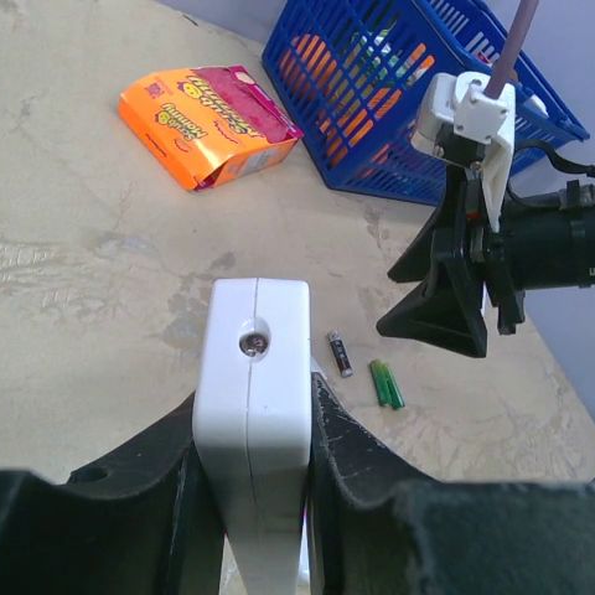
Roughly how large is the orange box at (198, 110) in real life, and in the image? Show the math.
Physical size ~ 11.8 cm
Opposite edges: (163, 72), (253, 171)
Size in the image = sqrt((253 - 163)**2 + (171 - 72)**2) = 134 px
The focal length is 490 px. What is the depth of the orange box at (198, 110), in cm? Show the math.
Distance from the camera = focal length * physical size / size in the image = 490 * 11.8 / 134 = 43.1 cm
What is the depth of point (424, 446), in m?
0.438
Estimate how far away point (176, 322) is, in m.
0.345
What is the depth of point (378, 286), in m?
0.531
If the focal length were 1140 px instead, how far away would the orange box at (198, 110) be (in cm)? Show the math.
Distance from the camera = focal length * physical size / size in the image = 1140 * 11.8 / 134 = 100.4 cm
